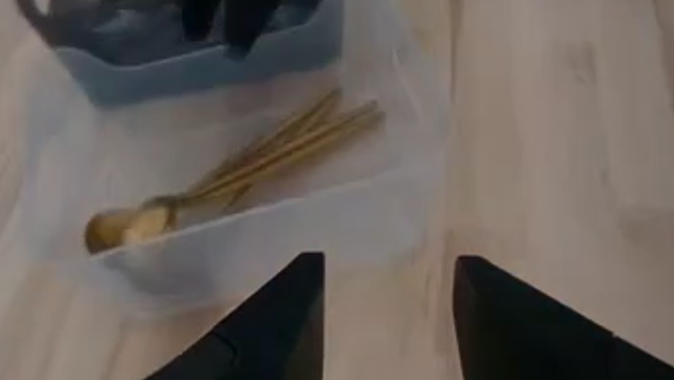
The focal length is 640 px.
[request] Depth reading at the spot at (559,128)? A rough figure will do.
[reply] ~38 cm
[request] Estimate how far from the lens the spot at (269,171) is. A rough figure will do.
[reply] ~37 cm
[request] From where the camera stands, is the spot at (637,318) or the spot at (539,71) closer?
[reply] The spot at (637,318)
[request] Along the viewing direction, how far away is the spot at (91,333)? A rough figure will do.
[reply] ~33 cm
